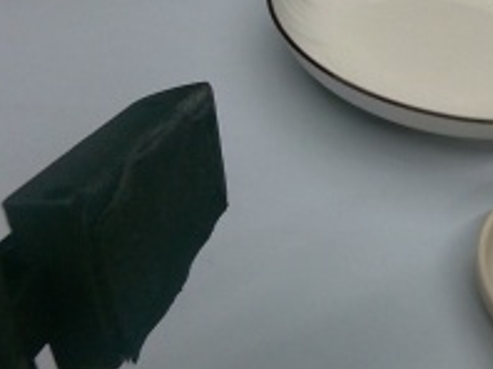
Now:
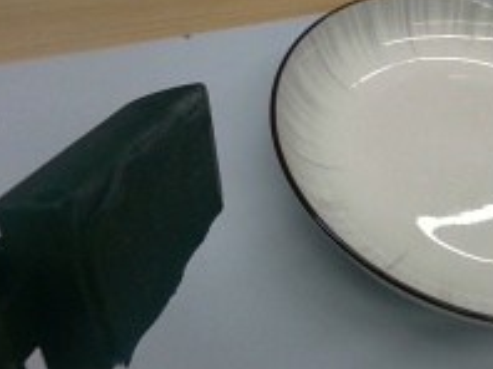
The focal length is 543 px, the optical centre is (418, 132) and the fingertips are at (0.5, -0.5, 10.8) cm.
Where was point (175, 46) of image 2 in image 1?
out of view
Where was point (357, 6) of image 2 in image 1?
out of view
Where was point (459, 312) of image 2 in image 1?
[436, 115]
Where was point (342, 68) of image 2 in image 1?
out of view
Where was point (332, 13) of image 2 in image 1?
out of view
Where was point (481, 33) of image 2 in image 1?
out of view
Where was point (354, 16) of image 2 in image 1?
out of view
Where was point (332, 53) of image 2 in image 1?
out of view
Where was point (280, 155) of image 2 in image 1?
[279, 27]
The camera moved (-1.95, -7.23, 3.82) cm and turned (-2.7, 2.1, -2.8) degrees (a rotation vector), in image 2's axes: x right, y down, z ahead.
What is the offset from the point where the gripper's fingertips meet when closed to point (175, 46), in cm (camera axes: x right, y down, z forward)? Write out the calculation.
Match in image 1: out of view, so can't triangulate
Depth ≈ 26.5 cm
Right of the camera = (x - centre x) · depth / focal length = (175 - 418) · 26.5 / 543 = -11.9 cm
Down from the camera = (y - centre y) · depth / focal length = (46 - 132) · 26.5 / 543 = -4.2 cm
Offset = (right, down, depth) - fingertips = (-11.9, -4.2, 26.5) - (0.5, -0.5, 10.8) = (-12.4, -3.7, 15.7) cm
Is that point where the fingertips would close? no
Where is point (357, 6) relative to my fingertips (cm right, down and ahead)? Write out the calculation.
Match in image 1: out of view, so can't triangulate
Depth ≈ 25.9 cm
Right of the camera = (x - centre x) · depth / focal length = (357 - 418) · 25.9 / 543 = -2.9 cm
Down from the camera = (y - centre y) · depth / focal length = (6 - 132) · 25.9 / 543 = -6.0 cm
Offset = (right, down, depth) - fingertips = (-2.9, -6.0, 25.9) - (0.5, -0.5, 10.8) = (-3.4, -5.5, 15.1) cm
Is that point where the fingertips would close? no
